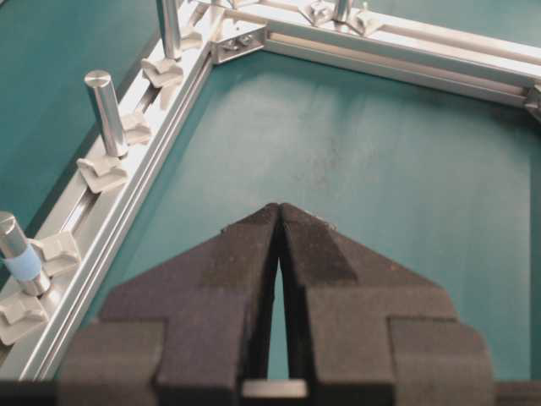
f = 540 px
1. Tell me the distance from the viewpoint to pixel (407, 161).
33.0cm
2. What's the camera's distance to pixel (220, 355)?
7.0cm
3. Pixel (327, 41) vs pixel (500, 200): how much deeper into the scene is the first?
4.8cm
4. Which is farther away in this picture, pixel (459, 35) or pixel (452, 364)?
Pixel (459, 35)
